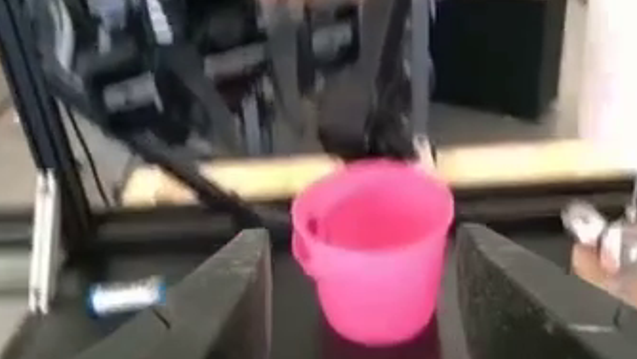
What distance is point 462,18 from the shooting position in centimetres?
265.0

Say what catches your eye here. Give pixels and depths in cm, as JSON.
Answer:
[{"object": "pink bowl", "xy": [372, 254], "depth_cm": 50.8}]

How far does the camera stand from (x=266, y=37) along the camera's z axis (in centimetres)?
39.9

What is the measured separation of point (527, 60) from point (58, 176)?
2250 mm

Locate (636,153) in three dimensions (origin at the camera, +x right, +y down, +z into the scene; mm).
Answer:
(242, -20, 479)

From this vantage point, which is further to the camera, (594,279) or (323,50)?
(594,279)

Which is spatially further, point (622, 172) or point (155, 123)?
point (622, 172)

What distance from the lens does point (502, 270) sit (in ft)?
0.28

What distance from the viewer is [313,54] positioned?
42.3 cm

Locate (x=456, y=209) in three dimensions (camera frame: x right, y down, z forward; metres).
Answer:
(0.162, 0.034, 0.738)

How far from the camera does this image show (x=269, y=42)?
1.301 feet

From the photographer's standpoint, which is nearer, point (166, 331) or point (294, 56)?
point (166, 331)

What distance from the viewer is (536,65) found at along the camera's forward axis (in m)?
2.55

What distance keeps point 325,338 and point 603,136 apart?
0.997ft

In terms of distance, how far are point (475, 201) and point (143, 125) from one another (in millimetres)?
460

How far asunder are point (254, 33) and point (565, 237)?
45.4cm

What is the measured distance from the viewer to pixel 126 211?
0.80 m

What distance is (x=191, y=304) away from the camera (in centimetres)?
7.5
